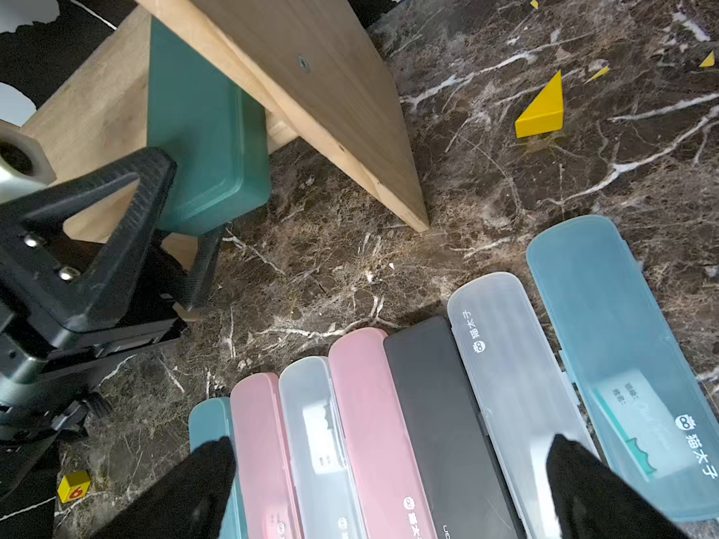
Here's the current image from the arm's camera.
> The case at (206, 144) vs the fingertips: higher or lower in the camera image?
higher
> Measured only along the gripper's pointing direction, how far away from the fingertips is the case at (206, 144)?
112 millimetres
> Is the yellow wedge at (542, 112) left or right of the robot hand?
right
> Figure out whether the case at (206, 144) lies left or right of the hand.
left
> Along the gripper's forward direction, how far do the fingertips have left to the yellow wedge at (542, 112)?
274 millimetres
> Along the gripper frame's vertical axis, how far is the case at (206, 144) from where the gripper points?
66 millimetres up
